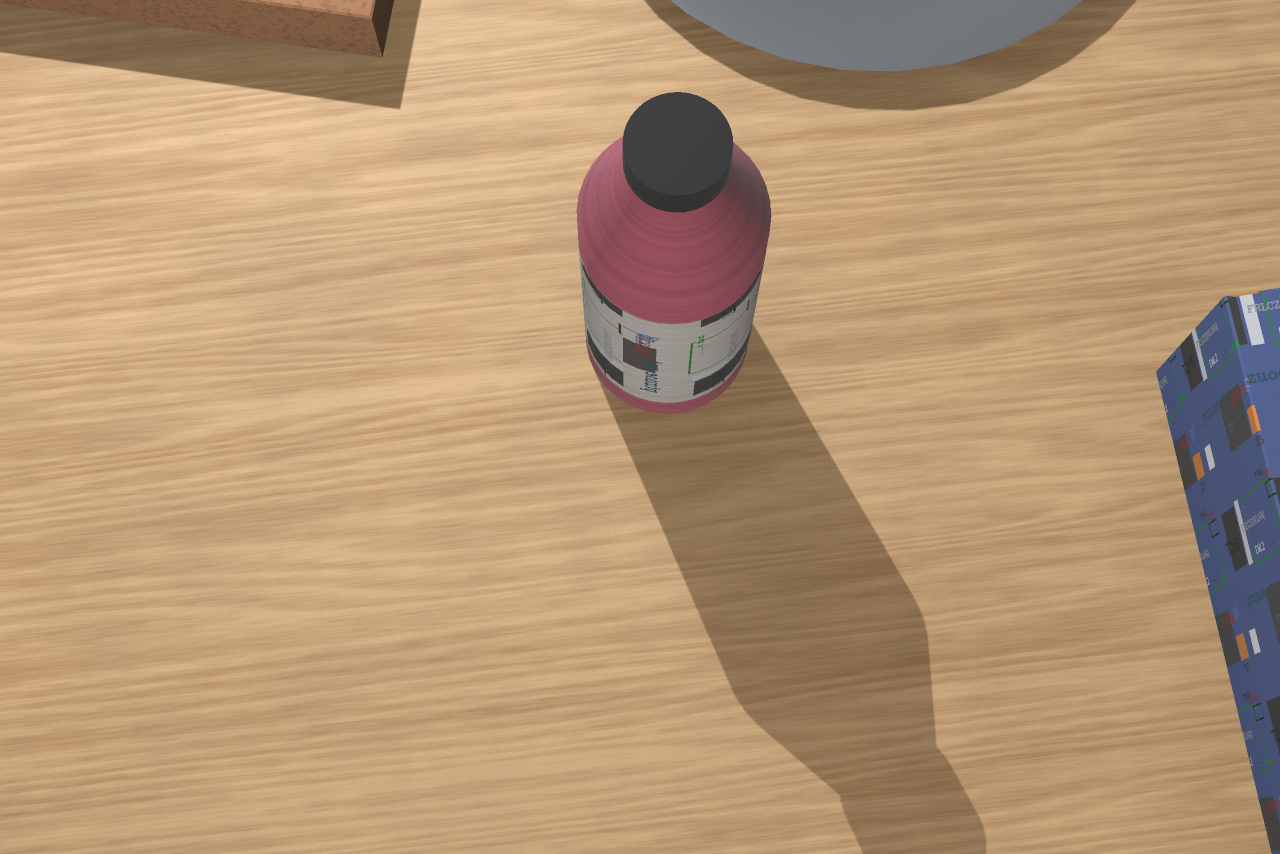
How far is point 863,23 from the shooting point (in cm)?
72.9

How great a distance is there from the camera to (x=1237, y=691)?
2.212 ft

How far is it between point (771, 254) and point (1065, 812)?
0.218 metres

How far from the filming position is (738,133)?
0.731m

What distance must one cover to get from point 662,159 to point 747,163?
5.3 centimetres

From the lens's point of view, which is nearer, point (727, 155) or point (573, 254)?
point (727, 155)

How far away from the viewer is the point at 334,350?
709 millimetres

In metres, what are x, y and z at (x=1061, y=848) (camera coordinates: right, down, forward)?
(0.140, 0.140, 0.667)

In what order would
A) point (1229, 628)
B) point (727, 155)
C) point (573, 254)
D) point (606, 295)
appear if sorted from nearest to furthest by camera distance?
1. point (727, 155)
2. point (606, 295)
3. point (1229, 628)
4. point (573, 254)

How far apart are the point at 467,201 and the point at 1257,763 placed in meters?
0.335

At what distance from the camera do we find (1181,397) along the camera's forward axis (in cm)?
68.4

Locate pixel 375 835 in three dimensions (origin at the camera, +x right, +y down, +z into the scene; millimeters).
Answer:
(-88, 136, 667)

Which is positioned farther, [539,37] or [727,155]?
[539,37]

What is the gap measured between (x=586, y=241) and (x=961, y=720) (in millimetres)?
217

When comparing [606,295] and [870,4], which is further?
[870,4]

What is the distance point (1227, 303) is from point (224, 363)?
1.116ft

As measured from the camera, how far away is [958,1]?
2.401 ft

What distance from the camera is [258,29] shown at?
2.392 ft

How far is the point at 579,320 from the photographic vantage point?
0.712m

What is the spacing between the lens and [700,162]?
0.540m

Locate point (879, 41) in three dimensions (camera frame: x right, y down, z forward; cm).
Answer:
(8.7, -13.9, 72.6)

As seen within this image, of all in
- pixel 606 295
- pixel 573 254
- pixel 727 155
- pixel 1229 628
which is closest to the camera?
pixel 727 155

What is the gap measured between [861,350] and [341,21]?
0.716ft
